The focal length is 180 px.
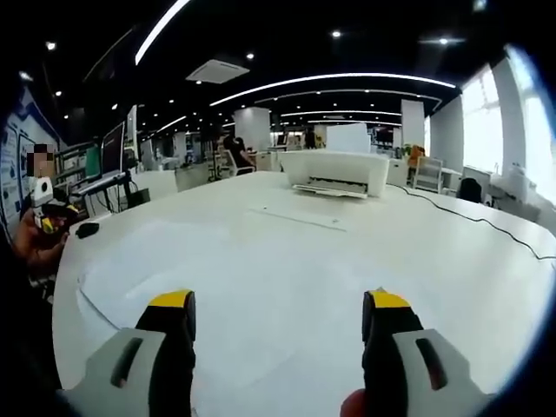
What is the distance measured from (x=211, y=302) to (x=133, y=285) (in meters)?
0.142

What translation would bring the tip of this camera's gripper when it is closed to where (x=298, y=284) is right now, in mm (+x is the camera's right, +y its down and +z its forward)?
(15, 42, 101)

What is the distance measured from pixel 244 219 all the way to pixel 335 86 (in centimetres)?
529.4

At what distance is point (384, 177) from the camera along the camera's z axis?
0.553m

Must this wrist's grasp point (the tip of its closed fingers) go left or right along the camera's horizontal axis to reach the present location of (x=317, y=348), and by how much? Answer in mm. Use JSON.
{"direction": "right", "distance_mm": 26}

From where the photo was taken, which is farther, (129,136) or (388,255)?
(129,136)

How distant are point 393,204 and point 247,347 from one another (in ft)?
1.906

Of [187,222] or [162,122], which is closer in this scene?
[187,222]

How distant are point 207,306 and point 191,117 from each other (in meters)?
5.967

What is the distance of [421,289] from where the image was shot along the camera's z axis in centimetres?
17.9

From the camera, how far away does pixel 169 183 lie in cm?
193.9

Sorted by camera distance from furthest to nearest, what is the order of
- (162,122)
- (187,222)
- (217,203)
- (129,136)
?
(162,122)
(129,136)
(217,203)
(187,222)

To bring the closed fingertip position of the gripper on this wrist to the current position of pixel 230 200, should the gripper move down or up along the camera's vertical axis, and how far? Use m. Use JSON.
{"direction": "up", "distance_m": 0.093}

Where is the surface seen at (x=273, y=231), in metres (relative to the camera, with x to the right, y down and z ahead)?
(-0.011, 0.042, 0.382)

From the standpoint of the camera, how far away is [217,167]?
178.29 inches

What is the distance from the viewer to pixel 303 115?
17.165 feet

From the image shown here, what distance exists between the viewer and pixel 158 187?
1844 mm

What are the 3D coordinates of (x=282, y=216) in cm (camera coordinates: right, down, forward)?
(1.1, 1.3, 45.8)

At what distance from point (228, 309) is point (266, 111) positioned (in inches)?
242.12

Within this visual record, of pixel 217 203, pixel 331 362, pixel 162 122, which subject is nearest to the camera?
pixel 331 362

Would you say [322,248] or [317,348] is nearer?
[317,348]

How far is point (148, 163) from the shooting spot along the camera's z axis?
2.965m

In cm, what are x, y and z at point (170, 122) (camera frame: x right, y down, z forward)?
(-330.6, -272.0, 443.0)

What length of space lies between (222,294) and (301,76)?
4.516 meters

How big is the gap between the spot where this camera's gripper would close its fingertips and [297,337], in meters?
0.075

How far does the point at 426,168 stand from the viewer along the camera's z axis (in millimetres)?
2109

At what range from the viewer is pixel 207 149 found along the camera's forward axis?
4.841m
